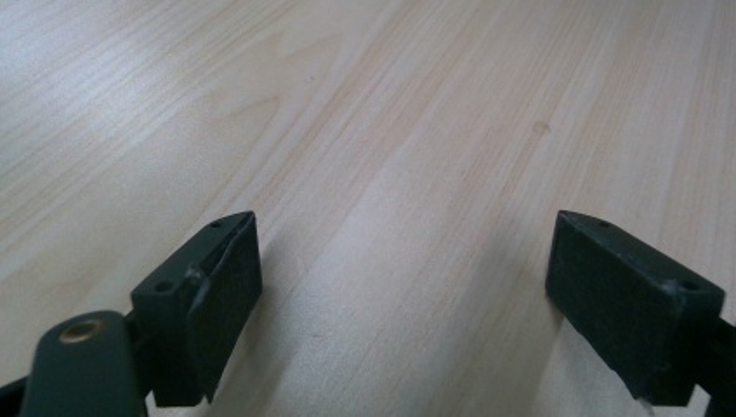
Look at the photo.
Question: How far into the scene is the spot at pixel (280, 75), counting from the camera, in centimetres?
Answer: 14.4

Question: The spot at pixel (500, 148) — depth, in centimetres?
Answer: 12.7

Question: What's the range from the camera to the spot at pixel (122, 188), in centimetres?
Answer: 12.0

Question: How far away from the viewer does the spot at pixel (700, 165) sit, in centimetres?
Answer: 12.3

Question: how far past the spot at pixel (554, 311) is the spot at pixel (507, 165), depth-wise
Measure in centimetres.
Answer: 2.2

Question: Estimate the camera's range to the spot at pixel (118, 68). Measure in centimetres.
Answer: 14.6

